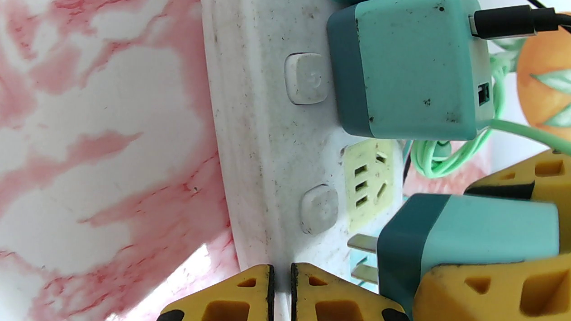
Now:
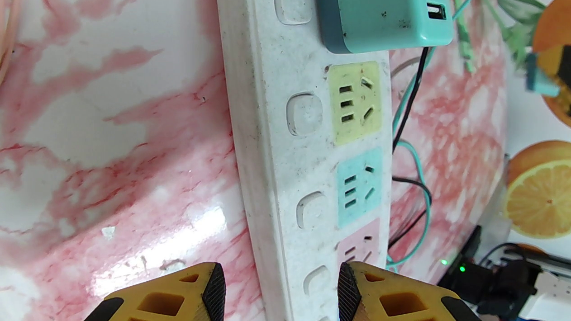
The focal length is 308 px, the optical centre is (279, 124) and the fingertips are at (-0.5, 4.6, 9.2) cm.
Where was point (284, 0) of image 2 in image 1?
[297, 75]
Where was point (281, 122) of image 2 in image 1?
[294, 224]
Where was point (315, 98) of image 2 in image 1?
[331, 191]
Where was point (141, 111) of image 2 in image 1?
[122, 210]
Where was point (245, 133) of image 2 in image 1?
[249, 233]
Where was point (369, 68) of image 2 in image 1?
[384, 142]
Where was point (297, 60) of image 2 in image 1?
[312, 148]
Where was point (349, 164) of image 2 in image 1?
[361, 247]
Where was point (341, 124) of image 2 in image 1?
[356, 209]
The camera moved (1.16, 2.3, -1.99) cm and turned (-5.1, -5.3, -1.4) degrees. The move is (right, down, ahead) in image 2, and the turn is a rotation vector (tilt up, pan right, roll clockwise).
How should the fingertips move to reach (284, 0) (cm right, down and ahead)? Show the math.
Match in image 1: (297, 75)
Lens distortion: too large to triangulate
Depth by eye: about 10.1 cm
Right of the camera: about 0.2 cm
Down from the camera: about -4.4 cm
From the fingertips = (right, down, depth) - fingertips = (0.2, -4.4, 10.1) - (-0.5, 4.6, 9.2) = (0.7, -9.0, 0.9) cm
Would closing now pinch that exact spot? no
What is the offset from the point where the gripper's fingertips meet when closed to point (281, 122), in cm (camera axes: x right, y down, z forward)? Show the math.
Match in image 1: (294, 224)
Lens distortion: small
Without the rotation = (294, 224) rotated by (5.1, 5.3, 1.4) degrees = (320, 196)
Parallax in y = 196 - 122 = 74 px
Pixels from centre = 196 - 124 = 72 px
Depth = (focal length * move down - pixels from centre * move ahead) / parallax = (308 * 2.3 - 72 * (-1.99)) / 74 = (708.4 - (-143.28)) / 74 = 851.68 / 74 = 11.5 cm
Right of the camera = (x - centre x) * depth / focal length = (281 - 279) * 11.5 / 308 = 0.1 cm
Down from the camera = (y - centre y) * depth / focal length = (122 - 124) * 11.5 / 308 = -0.1 cm
From the fingertips = (right, down, depth) - fingertips = (0.1, -0.1, 11.5) - (-0.5, 4.6, 9.2) = (0.6, -4.7, 2.3) cm
Would closing now pinch that exact spot? no
